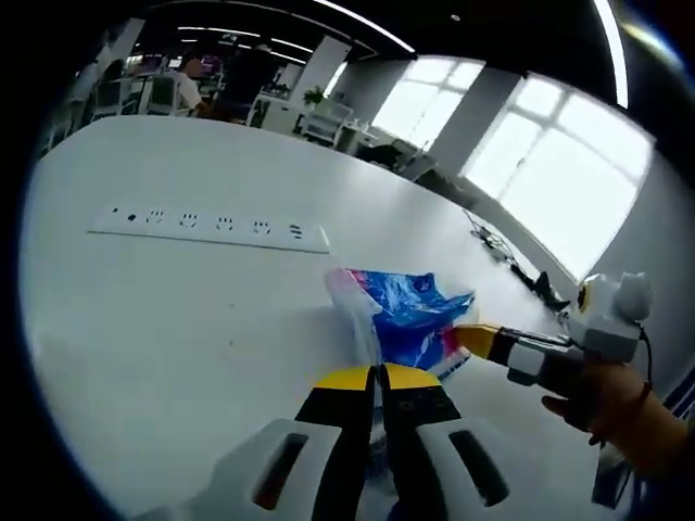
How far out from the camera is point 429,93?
8.922 feet

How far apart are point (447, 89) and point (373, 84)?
2098mm

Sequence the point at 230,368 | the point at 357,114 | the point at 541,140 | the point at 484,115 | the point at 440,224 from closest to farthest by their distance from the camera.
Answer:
the point at 230,368 → the point at 440,224 → the point at 541,140 → the point at 484,115 → the point at 357,114

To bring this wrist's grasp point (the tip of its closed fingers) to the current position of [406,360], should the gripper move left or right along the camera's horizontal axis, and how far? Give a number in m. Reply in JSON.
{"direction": "right", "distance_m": 0.027}

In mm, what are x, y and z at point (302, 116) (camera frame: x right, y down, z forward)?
(-817, -1821, 2249)

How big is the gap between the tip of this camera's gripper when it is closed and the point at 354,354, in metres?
0.05

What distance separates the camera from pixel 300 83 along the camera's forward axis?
11.836 ft

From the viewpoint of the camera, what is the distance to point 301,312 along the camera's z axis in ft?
0.58

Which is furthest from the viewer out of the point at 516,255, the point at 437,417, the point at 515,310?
the point at 516,255

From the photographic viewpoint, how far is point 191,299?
128 mm

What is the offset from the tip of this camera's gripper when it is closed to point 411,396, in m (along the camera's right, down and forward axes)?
(0.019, 0.000, -0.045)

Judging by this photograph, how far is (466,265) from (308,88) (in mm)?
5354

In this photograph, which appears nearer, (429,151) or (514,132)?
(514,132)

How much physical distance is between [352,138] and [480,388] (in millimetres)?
3028

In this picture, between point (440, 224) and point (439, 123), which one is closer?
point (440, 224)

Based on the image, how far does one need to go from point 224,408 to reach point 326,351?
0.284ft

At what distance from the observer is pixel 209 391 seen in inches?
3.69

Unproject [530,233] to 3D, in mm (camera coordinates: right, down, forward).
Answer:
(1460, -311, 1716)

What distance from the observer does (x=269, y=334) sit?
0.15m

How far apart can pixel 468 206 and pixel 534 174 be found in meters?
0.81

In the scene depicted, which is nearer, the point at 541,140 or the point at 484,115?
the point at 541,140

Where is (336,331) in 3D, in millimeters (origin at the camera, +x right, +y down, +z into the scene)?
(-27, 51, 178)

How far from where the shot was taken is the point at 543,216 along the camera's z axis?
5.377ft

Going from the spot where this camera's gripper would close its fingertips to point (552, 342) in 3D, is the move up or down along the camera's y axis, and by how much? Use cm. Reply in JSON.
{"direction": "down", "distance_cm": 1.9}

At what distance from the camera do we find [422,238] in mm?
446

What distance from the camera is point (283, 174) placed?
0.37 metres

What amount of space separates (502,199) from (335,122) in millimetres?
2170
